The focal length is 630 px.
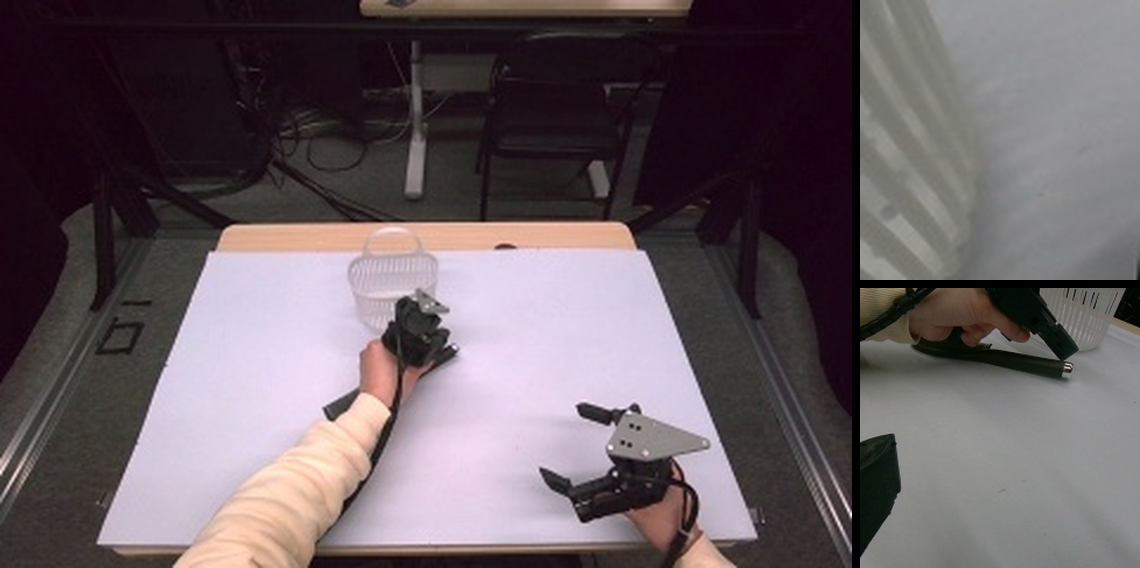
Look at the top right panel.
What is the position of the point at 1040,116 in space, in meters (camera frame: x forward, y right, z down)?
(0.146, 0.010, -0.005)

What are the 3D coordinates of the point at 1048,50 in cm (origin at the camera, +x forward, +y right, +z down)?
(15.7, 1.2, -2.1)

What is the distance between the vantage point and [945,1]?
0.175 m

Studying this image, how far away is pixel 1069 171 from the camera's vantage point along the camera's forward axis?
136mm

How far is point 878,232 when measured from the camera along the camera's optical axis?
102mm

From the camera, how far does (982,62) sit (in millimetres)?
160

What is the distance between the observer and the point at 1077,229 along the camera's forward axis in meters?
0.128

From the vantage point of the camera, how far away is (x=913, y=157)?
0.110 meters

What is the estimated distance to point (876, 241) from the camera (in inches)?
4.01

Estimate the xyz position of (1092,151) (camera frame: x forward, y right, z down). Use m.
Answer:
(0.138, 0.020, 0.002)

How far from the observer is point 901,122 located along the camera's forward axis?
0.106 metres

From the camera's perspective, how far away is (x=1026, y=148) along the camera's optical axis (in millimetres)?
142
